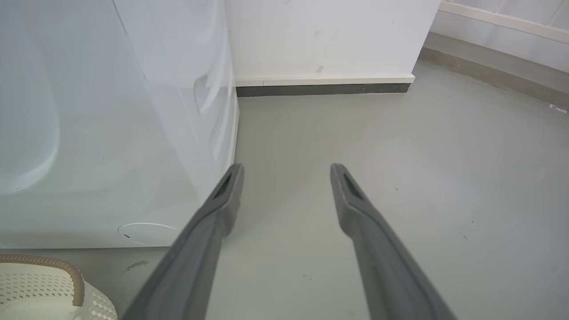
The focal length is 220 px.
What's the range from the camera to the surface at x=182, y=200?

Roughly 31.2 cm from the viewpoint.

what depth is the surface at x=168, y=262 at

The depth is 6.4 cm.

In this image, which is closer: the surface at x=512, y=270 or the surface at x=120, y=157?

I'd say the surface at x=120, y=157.

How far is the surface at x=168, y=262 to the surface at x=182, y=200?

27.3 cm or so.

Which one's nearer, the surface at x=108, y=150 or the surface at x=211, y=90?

The nearer one is the surface at x=108, y=150.

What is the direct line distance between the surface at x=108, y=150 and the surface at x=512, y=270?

Somewhere around 74.5 cm.

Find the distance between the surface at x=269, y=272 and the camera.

43.8 cm.

